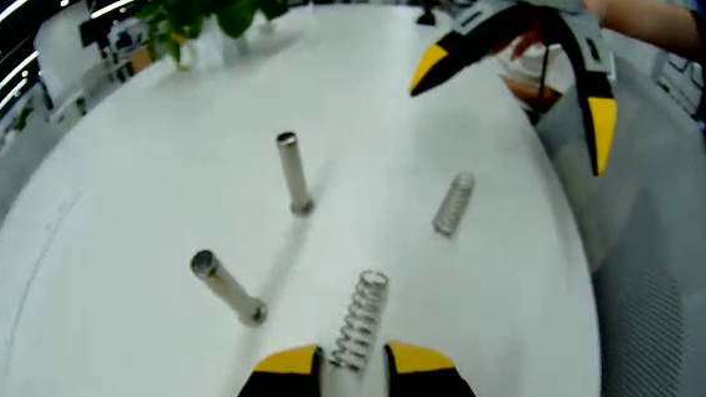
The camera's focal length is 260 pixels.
the spring measured width - 0.7 inches
the spring z distance from camera - 5.1 inches
